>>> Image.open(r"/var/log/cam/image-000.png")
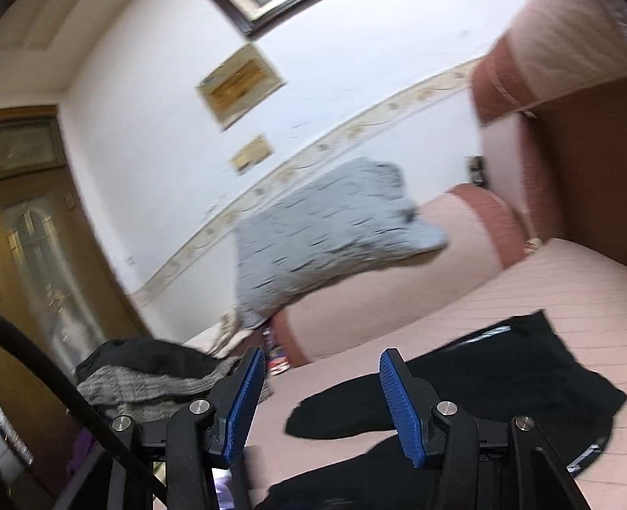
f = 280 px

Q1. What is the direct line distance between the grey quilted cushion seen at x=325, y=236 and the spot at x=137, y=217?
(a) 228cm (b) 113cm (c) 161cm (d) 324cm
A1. (b) 113cm

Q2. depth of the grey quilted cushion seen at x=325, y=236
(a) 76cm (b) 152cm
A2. (a) 76cm

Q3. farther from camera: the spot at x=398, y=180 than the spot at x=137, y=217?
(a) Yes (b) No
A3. (b) No

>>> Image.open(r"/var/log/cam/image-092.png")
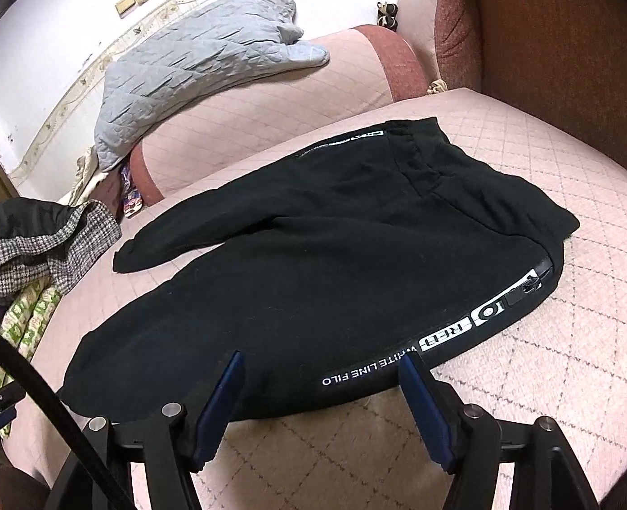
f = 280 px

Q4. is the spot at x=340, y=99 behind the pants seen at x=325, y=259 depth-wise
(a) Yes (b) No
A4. (a) Yes

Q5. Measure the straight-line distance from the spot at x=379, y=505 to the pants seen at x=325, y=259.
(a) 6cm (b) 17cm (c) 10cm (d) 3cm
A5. (b) 17cm

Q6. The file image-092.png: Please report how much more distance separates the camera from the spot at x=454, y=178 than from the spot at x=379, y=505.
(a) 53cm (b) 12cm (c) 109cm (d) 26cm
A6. (b) 12cm

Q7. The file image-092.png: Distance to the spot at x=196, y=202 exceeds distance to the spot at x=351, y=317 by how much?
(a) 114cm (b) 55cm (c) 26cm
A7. (c) 26cm

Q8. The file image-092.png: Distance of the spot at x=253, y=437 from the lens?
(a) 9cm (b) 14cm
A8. (b) 14cm

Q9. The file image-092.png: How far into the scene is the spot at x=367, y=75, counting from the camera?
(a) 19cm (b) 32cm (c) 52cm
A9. (c) 52cm

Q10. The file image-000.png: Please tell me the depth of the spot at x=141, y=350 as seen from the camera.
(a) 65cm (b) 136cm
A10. (a) 65cm

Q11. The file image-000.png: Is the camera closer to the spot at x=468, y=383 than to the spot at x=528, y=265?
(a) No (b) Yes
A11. (b) Yes

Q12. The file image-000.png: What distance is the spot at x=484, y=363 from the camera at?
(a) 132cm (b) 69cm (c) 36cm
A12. (c) 36cm

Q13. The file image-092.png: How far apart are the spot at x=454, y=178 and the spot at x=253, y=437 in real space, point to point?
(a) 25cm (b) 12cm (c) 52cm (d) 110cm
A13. (a) 25cm

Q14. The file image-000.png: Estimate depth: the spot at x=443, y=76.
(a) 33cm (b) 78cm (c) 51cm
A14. (b) 78cm

